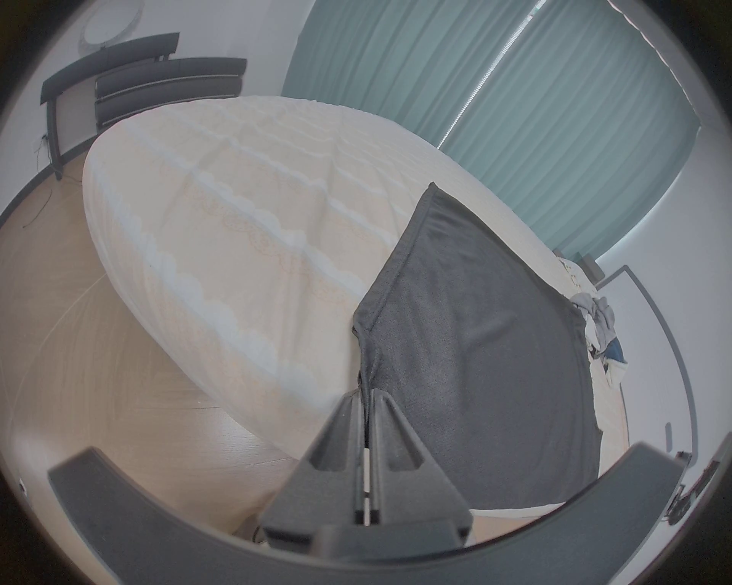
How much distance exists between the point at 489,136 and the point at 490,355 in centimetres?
168.2

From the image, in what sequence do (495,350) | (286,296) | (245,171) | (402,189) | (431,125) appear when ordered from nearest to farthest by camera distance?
(286,296)
(245,171)
(495,350)
(402,189)
(431,125)

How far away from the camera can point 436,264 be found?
0.214 metres

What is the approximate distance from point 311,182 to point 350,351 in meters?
0.175

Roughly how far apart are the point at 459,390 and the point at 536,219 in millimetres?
1843

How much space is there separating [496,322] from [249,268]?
25.7 cm

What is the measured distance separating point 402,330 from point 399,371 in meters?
0.031

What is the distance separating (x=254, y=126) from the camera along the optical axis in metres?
0.224

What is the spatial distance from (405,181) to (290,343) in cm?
33.3

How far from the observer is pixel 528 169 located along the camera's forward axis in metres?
1.052

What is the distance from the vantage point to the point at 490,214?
1.758 feet

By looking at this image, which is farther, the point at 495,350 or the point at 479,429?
the point at 495,350

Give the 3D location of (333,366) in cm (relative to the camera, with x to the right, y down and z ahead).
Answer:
(-1.8, 4.1, 10.7)

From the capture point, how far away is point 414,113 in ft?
3.847

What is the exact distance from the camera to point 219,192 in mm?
132

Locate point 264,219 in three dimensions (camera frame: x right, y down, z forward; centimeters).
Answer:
(-7.7, -5.7, 13.7)

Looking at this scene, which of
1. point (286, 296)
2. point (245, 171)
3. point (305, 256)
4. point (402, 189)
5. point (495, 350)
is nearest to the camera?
point (286, 296)

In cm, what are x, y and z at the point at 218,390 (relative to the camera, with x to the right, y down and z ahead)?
(-8.9, 5.9, 9.6)

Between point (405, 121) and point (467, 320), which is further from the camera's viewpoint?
point (405, 121)

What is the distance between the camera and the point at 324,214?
16.9 cm

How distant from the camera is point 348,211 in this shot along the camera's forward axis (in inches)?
7.45

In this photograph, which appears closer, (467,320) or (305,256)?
(305,256)

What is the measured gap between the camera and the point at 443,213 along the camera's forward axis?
0.309 meters
